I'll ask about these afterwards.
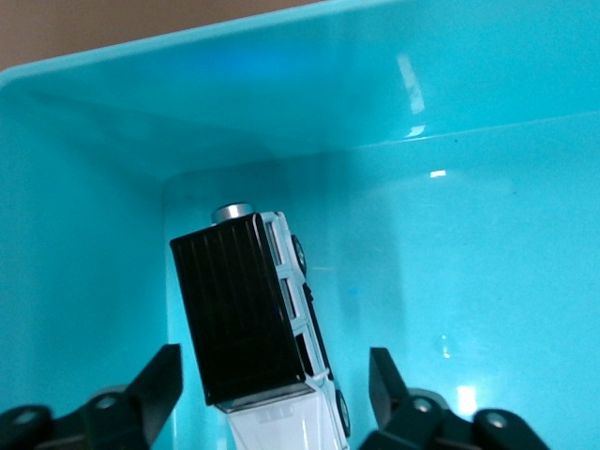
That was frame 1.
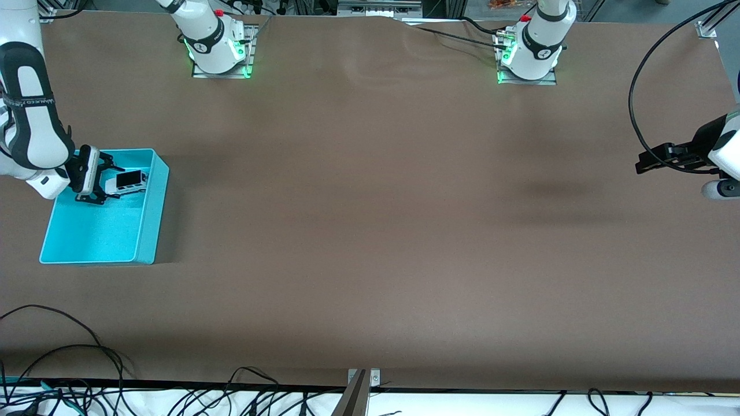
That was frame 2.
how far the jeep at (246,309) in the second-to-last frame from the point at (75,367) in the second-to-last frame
7 cm

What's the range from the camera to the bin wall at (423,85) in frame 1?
15 cm

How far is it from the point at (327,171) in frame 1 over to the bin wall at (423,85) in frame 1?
7 cm

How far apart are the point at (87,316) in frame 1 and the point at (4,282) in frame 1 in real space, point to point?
4 cm

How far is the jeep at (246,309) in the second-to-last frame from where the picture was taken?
15 cm

